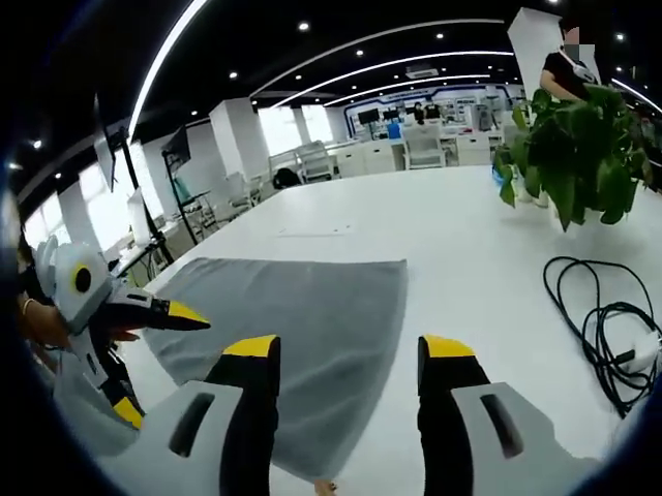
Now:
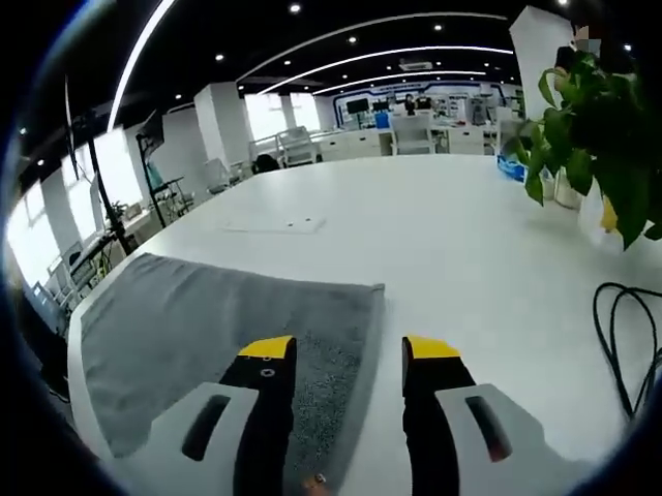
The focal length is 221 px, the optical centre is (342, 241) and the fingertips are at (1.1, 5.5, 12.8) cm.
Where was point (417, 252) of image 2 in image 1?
[426, 245]
